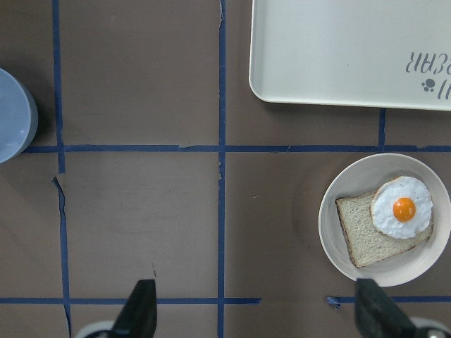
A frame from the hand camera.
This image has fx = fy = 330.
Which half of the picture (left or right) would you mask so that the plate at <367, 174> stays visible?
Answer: left
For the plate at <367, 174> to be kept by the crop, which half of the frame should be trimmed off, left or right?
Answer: left
